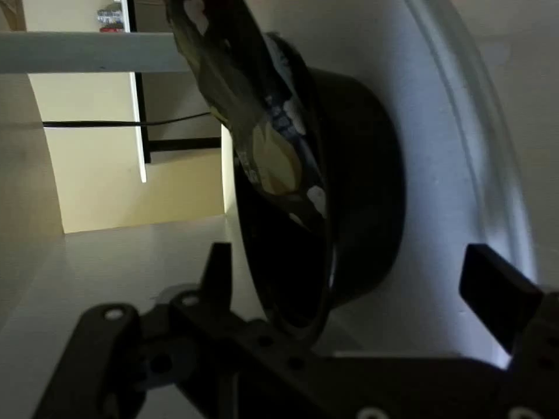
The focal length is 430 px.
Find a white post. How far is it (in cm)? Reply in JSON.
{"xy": [1, 51], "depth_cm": 32.6}
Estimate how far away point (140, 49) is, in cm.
35.4
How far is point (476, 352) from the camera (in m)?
0.182
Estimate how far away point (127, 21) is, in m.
1.784
